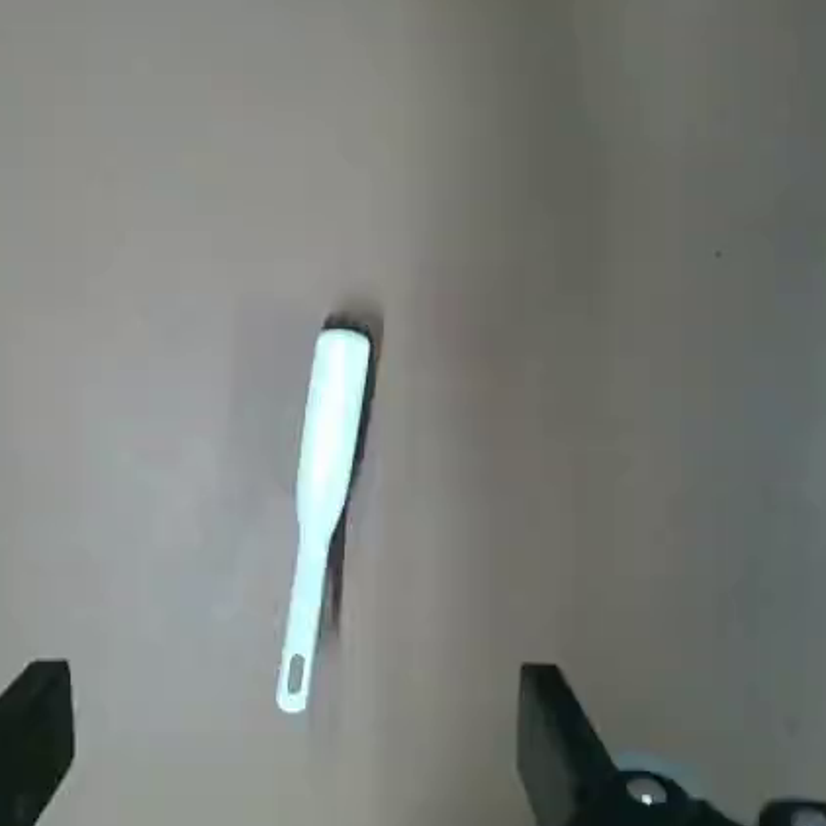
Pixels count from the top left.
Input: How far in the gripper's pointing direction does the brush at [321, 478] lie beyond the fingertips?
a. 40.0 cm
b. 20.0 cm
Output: a. 40.0 cm
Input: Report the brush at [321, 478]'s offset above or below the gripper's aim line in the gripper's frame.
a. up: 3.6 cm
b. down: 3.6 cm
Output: b. down: 3.6 cm
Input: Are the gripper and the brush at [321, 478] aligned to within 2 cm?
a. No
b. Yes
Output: a. No
